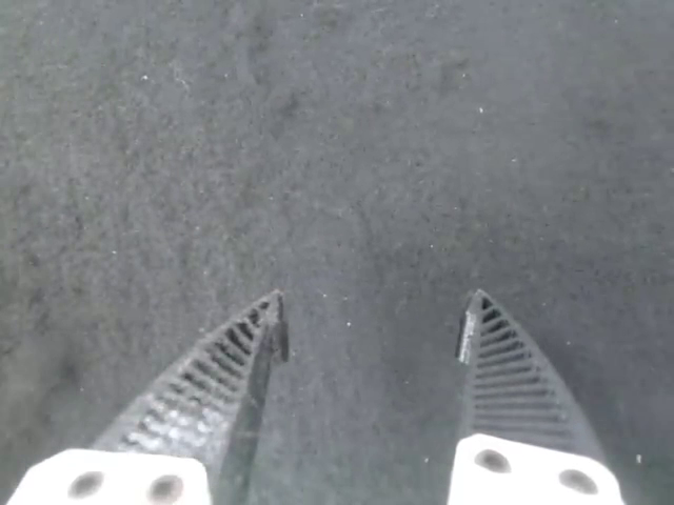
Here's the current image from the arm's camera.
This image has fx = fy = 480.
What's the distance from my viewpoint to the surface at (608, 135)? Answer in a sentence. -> It's roughly 153 mm from the lens.
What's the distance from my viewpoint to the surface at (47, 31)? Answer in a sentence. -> It's roughly 192 mm from the lens.
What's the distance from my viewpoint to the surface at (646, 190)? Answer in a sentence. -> It's roughly 148 mm from the lens.
